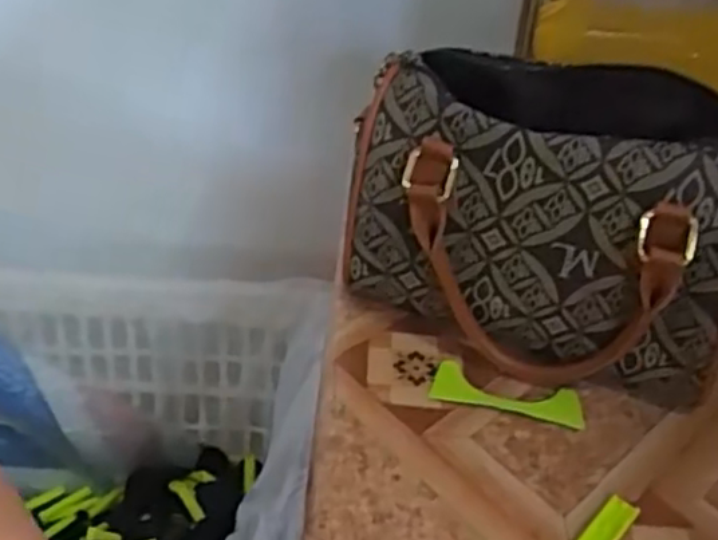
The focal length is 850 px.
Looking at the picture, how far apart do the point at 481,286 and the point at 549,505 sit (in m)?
0.132

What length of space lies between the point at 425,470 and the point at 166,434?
0.841 meters

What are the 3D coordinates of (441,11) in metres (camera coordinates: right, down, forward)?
(0.094, -0.294, 0.965)

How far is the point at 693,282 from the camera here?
1.485ft

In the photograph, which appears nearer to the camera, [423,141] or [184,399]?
[423,141]

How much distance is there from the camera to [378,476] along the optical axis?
0.441m

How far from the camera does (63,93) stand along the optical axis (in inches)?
47.83

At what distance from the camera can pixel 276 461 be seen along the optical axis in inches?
34.32

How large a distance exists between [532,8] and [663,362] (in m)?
0.261

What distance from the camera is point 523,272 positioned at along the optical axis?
48.8cm

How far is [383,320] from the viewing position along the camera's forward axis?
1.817ft

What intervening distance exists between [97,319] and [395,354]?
27.02 inches

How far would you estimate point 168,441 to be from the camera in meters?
1.224

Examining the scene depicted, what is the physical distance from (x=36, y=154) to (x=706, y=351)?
110.0 cm

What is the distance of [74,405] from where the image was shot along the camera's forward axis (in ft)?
3.780

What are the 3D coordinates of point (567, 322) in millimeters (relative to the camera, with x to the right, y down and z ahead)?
(121, 30, 495)

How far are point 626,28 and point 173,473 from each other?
91.0cm

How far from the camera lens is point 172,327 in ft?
3.662

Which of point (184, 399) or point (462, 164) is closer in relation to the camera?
point (462, 164)

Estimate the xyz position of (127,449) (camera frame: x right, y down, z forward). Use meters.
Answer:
(-0.333, 0.259, 1.225)

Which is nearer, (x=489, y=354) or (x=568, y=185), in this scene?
(x=568, y=185)

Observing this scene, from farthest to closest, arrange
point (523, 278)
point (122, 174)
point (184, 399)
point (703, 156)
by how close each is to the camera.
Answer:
1. point (122, 174)
2. point (184, 399)
3. point (523, 278)
4. point (703, 156)

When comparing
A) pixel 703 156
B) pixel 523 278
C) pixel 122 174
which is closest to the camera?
pixel 703 156
